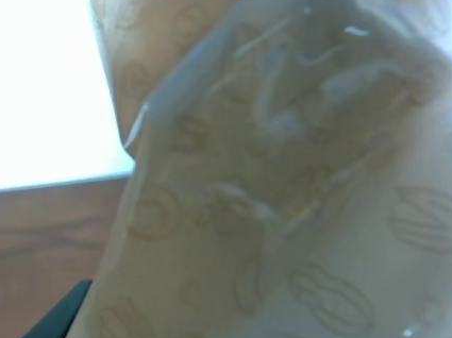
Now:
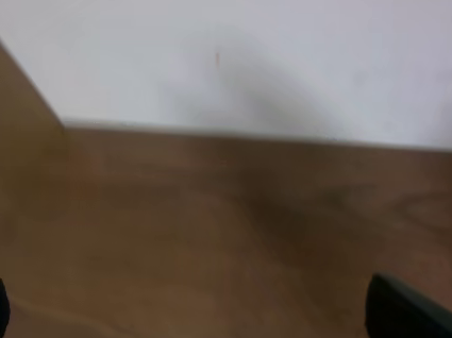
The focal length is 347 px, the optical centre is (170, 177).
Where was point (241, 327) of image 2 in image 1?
out of view
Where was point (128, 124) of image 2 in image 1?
out of view
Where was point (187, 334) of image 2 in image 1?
out of view
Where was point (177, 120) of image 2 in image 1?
[24, 182]
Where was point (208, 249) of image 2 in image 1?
hidden
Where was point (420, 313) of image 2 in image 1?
on the gripper
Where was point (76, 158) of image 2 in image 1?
out of view
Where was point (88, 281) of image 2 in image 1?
out of view
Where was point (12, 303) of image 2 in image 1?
on the gripper
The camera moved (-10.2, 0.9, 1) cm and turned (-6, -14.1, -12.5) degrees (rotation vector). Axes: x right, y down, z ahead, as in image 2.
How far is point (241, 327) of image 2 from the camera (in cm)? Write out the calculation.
Same point in image 1: out of view, so can't triangulate
Estimated depth ≈ 43.9 cm
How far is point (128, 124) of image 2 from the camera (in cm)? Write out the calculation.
Same point in image 1: out of view, so can't triangulate
Estimated depth ≈ 66.9 cm
